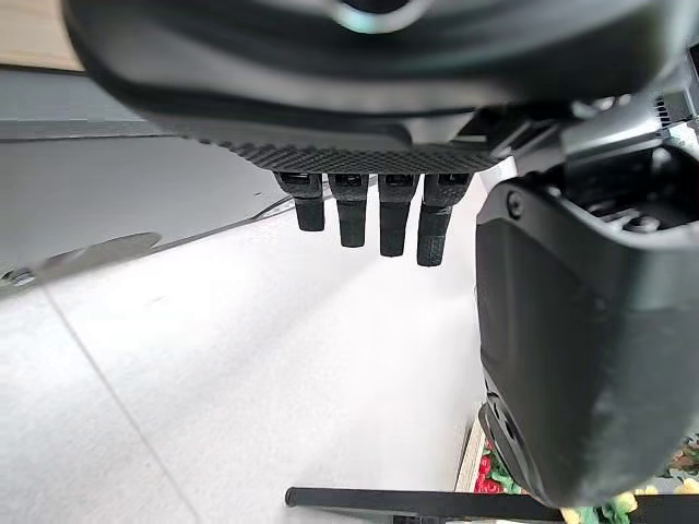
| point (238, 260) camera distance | 69.5 cm |
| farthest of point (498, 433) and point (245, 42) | Point (498, 433) |
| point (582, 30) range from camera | 4.3 cm |
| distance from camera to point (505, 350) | 8.2 cm |
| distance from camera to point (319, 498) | 59.8 cm |
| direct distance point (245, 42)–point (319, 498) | 71.0 cm |
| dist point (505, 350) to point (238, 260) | 68.8 cm |
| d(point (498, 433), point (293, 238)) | 80.8 cm |
